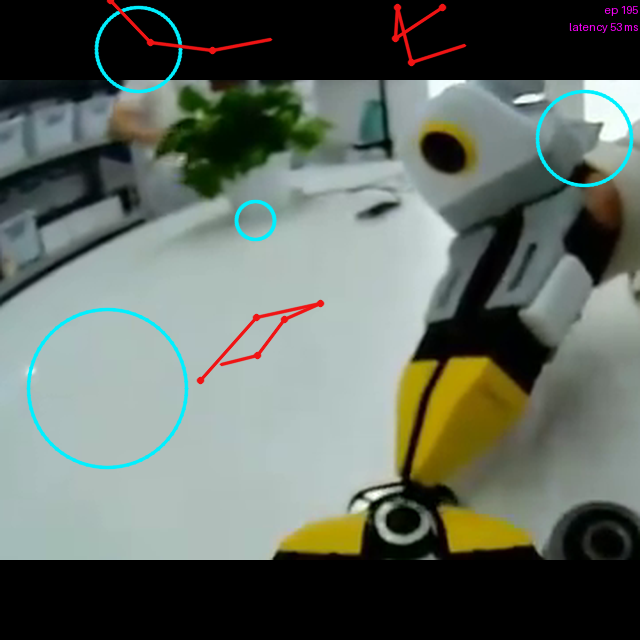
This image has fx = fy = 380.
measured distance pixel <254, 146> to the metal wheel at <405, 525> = 69.6 cm
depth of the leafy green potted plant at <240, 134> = 64.8 cm
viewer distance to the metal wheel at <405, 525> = 11.5 cm
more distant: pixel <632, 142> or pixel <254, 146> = pixel <254, 146>
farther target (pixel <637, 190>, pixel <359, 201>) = pixel <359, 201>
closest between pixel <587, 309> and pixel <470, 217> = pixel <470, 217>
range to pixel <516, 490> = 13.2 cm
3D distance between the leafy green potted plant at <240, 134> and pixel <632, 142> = 65.2 cm
